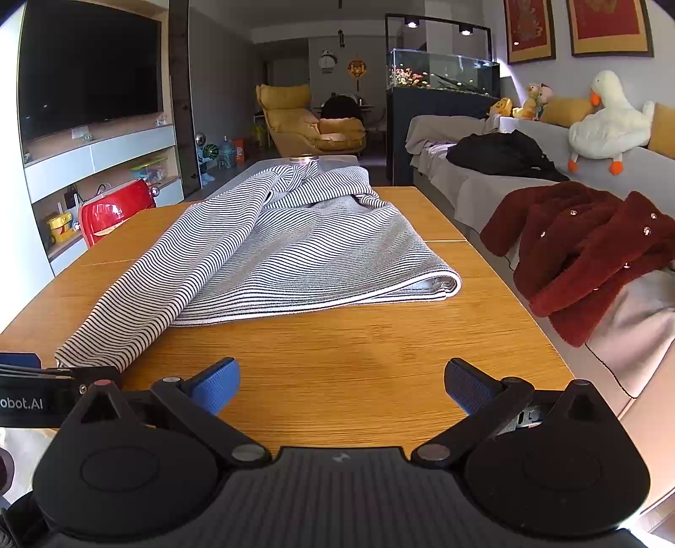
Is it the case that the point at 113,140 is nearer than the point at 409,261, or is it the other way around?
the point at 409,261

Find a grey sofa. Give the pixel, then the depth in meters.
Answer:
[484,189], 1.095 meters

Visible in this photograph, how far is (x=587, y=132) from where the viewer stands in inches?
38.72

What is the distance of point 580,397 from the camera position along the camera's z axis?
0.066m

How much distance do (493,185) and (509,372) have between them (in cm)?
107.3

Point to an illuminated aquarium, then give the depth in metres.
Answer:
[438, 73], 2.163 metres

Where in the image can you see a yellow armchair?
[307, 122]

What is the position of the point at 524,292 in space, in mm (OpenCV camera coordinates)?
(450, 14, 683)

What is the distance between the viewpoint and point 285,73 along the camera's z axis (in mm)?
5425

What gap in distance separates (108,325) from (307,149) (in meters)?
2.328

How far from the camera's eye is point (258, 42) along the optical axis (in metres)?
4.594

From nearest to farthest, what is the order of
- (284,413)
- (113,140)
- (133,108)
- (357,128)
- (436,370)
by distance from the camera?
(284,413) < (436,370) < (113,140) < (133,108) < (357,128)

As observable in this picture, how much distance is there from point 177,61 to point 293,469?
3.416m

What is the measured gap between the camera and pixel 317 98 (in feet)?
17.625

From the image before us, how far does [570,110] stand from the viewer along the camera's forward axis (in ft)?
3.962

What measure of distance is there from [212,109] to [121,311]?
4.352m

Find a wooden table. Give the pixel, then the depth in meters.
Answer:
[379, 371], 0.197 meters

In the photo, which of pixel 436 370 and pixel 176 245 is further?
pixel 176 245

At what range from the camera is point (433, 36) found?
292.9 centimetres

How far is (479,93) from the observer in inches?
87.44

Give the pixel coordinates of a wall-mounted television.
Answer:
[88, 71]

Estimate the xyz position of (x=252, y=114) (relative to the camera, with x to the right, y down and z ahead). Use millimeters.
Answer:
(-1722, -3339, 5313)
